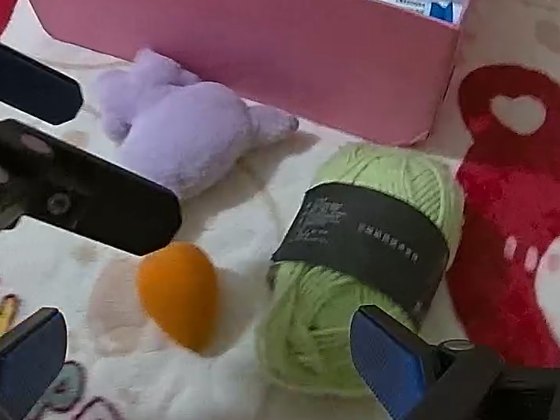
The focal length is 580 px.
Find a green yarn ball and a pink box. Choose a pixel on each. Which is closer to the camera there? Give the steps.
Green yarn ball: at (362, 247), depth ≈ 22.5 cm
Pink box: at (237, 22), depth ≈ 30.1 cm
Compare the depths: 22.5 < 30.1
Closer: green yarn ball
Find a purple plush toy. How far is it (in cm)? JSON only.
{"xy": [183, 131], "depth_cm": 30.7}
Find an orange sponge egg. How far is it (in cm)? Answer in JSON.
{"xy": [179, 294], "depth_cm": 27.0}
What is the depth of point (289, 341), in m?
0.228
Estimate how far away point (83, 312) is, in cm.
29.5
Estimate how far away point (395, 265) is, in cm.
22.1
